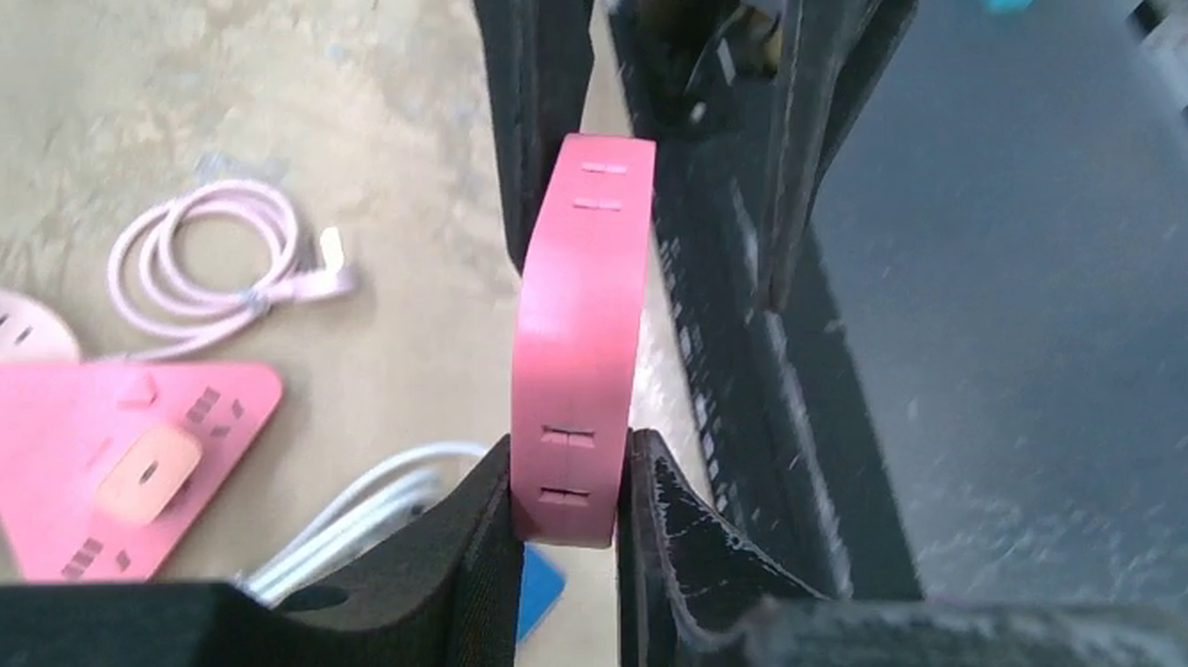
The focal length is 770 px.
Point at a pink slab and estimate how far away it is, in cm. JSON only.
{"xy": [587, 249], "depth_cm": 10.7}
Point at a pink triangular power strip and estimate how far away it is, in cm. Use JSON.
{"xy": [105, 441], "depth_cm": 35.8}
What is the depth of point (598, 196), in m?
0.120
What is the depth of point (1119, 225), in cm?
60.1
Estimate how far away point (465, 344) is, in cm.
46.4
